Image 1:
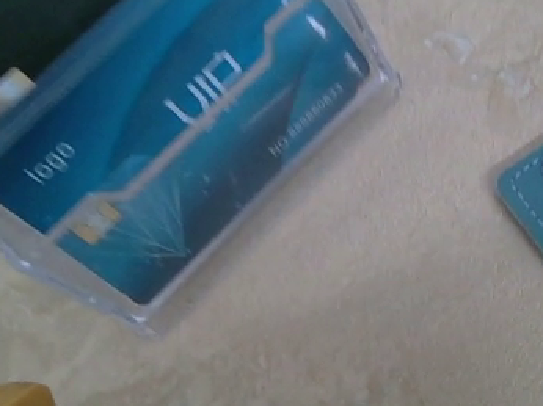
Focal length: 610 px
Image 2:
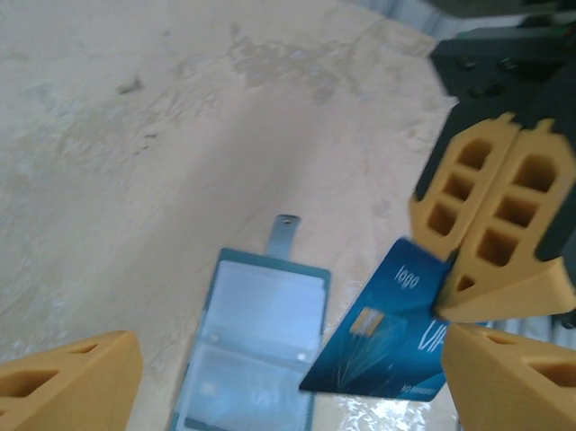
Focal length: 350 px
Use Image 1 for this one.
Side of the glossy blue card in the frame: left.
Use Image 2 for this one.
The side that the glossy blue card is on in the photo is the right.
